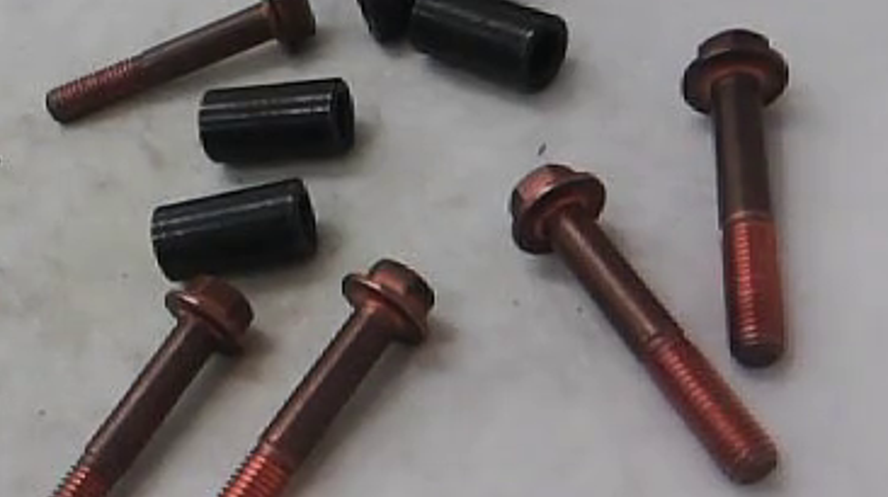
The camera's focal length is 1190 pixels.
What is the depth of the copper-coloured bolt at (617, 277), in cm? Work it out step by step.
Real span ≈ 6.5 cm
Edges: (526, 177), (777, 453)
Apparent span = √((777 - 526)² + (453 - 177)²) = 373 px
Depth = focal length × real span / apparent span = 1190 × 6.5 / 373 = 20.7 cm
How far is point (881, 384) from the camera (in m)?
0.192
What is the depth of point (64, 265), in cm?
26.1
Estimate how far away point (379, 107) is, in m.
0.260
